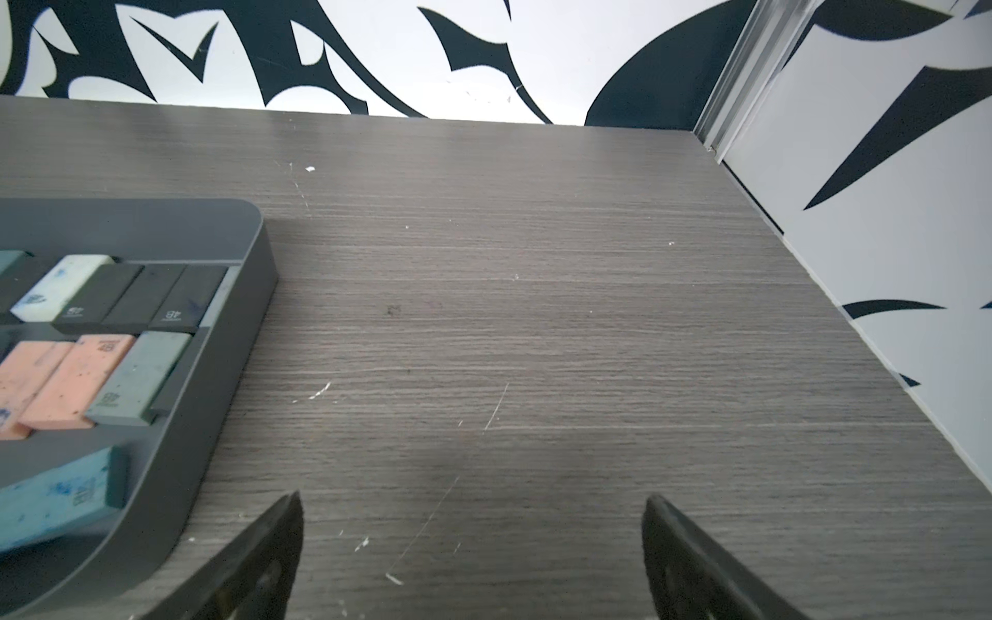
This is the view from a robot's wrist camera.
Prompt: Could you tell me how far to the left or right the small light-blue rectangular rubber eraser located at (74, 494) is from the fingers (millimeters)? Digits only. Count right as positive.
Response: -169

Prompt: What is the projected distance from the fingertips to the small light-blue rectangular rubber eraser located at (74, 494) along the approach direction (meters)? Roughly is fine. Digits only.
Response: 0.03

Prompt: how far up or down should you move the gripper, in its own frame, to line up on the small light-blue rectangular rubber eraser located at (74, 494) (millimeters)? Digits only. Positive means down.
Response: 39

